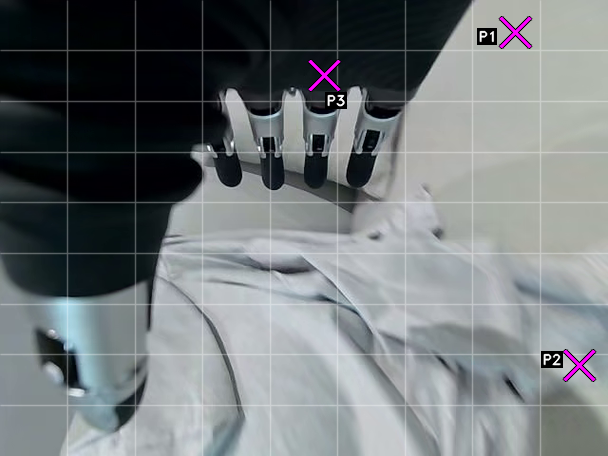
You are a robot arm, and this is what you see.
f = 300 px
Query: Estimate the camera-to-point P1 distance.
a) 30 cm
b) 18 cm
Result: a
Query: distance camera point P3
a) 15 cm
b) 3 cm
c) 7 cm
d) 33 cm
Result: c
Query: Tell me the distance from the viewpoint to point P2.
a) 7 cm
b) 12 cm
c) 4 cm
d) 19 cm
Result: d
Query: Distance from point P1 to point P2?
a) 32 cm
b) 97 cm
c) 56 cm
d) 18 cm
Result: a
